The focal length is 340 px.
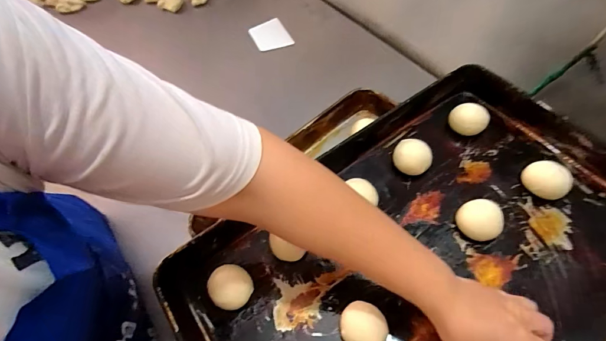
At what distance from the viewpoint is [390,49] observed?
94.5cm

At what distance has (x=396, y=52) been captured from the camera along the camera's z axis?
0.935 metres

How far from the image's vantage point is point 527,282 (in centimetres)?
42.7

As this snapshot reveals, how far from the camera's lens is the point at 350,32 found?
3.267 ft

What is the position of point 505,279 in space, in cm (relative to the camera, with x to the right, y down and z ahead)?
(25.6, 13.9, 43.1)

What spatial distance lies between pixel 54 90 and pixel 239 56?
88.3cm

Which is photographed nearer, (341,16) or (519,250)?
(519,250)

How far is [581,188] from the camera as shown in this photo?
48.4 cm

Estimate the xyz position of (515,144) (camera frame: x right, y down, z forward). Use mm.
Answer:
(334, -41, 535)

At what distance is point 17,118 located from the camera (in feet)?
0.643

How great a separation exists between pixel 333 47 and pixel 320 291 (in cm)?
81.2

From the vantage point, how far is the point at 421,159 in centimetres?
50.0

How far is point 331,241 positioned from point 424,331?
0.205 meters

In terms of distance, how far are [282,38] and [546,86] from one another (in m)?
0.638

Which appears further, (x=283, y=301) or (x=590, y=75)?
(x=590, y=75)

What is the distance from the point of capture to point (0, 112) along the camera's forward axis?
0.627 feet

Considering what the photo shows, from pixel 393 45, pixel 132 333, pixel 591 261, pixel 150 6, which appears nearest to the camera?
pixel 591 261

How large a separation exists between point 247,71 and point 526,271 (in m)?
0.880

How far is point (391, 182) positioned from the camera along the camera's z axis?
0.522 meters

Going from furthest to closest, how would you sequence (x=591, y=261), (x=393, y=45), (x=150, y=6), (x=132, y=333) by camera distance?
(x=150, y=6), (x=393, y=45), (x=132, y=333), (x=591, y=261)

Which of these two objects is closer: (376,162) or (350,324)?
(350,324)

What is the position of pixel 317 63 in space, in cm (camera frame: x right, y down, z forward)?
(4.6, -34.9, 110.7)

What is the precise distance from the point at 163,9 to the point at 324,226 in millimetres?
1097
